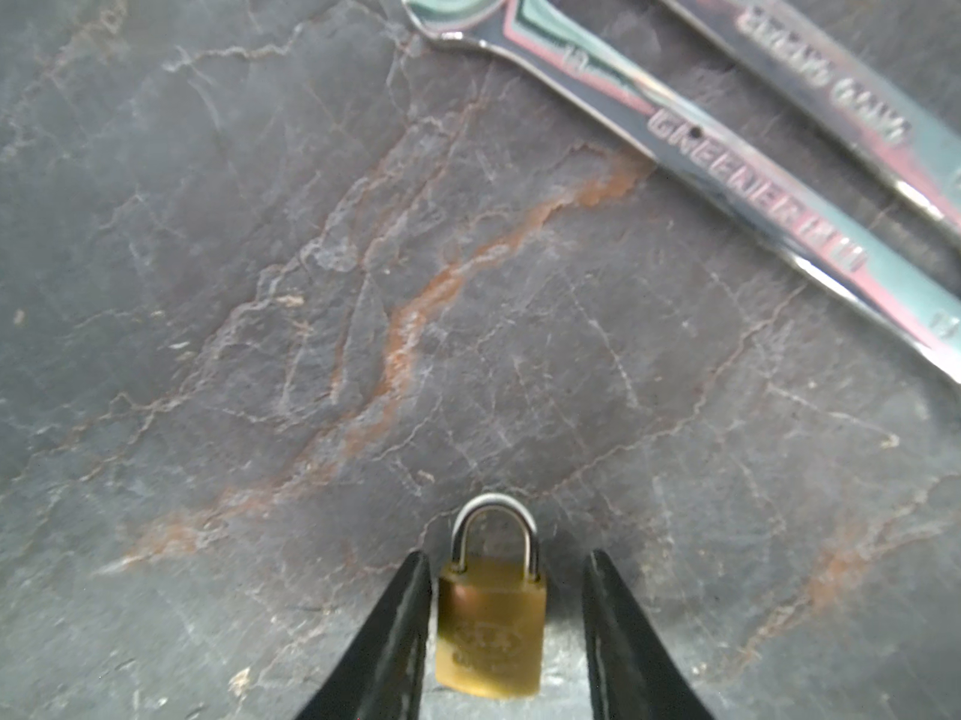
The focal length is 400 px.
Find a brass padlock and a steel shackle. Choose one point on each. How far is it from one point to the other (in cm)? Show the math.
Brass padlock: at (492, 593), depth: about 9.0 cm
Steel shackle: at (492, 501), depth: about 9.8 cm
Gap across the image: about 1.7 cm
Depth gap = 9.8 - 9.0 = 0.8 cm
Straight-line distance = sqrt(gap across the image^2 + depth gap^2) = sqrt(1.7^2 + 0.8^2) = 1.9 cm
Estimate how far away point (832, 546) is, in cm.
9.3
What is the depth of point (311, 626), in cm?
10.4
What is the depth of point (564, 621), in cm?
9.9
